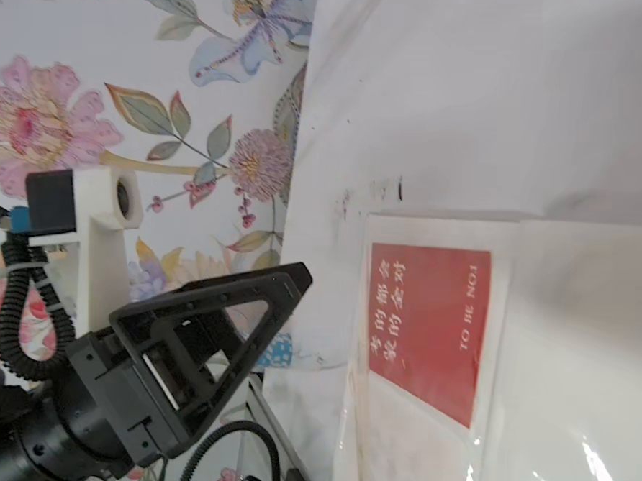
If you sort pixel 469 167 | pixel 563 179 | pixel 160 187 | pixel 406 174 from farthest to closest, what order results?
pixel 160 187, pixel 406 174, pixel 469 167, pixel 563 179

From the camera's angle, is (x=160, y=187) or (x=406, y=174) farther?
(x=160, y=187)

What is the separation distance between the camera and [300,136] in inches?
25.14

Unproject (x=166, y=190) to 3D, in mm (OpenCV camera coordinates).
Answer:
(-196, -58, 656)

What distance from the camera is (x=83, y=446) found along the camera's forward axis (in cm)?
23.6

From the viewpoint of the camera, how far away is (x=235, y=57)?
2.194 ft

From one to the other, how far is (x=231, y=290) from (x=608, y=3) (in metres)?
0.217

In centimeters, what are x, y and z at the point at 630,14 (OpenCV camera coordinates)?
(14.0, -9.4, 21.2)

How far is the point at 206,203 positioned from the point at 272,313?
47.2 cm

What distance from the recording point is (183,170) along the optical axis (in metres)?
0.661

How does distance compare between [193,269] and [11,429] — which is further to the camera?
[193,269]

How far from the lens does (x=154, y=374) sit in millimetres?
212

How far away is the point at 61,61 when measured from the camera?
60.3 centimetres

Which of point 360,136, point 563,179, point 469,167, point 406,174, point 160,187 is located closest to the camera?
point 563,179

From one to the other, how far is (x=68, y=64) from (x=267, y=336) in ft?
1.676

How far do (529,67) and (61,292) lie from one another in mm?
272

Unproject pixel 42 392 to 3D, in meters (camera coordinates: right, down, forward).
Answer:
(-0.134, 0.070, 0.244)

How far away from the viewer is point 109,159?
629 mm

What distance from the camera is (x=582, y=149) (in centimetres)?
22.6

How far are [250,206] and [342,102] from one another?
9.03 inches

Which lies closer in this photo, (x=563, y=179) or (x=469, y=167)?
(x=563, y=179)

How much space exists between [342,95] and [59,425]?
39.7 cm

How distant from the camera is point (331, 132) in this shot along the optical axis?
54.3 centimetres
